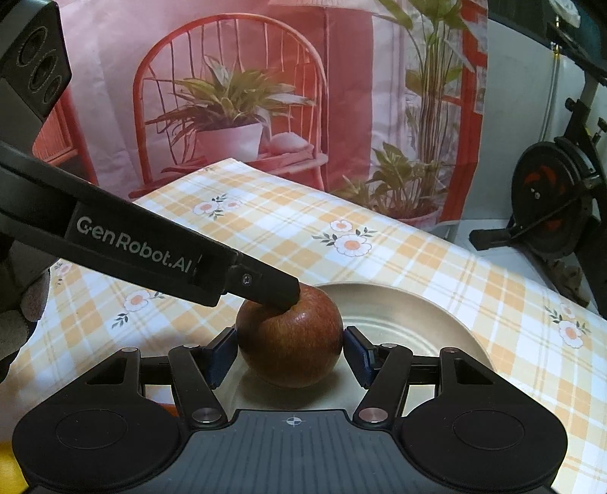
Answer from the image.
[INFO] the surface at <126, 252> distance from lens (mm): 62
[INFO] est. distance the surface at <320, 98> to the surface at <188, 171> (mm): 329
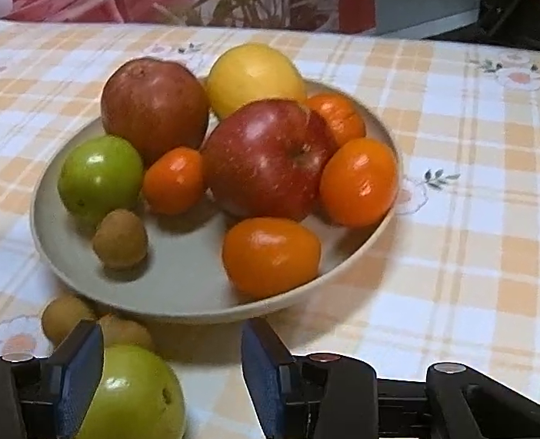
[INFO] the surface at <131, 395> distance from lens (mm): 185
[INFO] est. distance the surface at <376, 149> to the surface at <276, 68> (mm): 91
